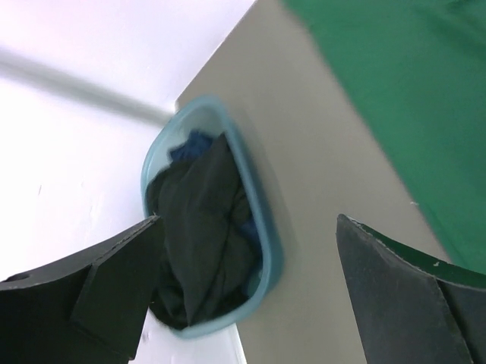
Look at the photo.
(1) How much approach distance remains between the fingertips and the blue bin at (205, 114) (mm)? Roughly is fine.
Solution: Approximately 345mm.
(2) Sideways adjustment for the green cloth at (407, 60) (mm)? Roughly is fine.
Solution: Right 181mm.
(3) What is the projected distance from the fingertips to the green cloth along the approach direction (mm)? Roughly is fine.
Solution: Approximately 246mm.
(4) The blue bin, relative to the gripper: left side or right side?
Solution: Left.
